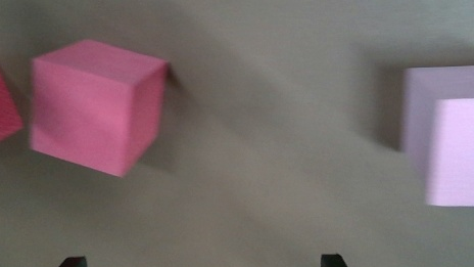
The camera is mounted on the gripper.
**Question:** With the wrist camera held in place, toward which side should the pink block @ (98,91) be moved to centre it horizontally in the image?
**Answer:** right

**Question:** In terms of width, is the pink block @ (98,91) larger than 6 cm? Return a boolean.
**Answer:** true

